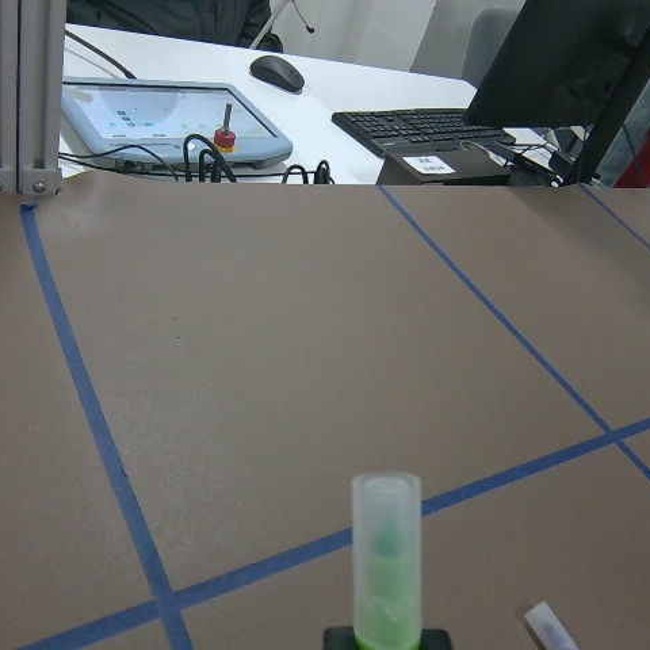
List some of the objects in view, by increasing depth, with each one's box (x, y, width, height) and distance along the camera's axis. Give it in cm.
red cylinder: [214, 127, 22, 26], 86.0 cm
black box: [376, 148, 135, 38], 102.8 cm
black computer mouse: [249, 56, 56, 37], 119.5 cm
black keyboard: [332, 108, 181, 49], 121.7 cm

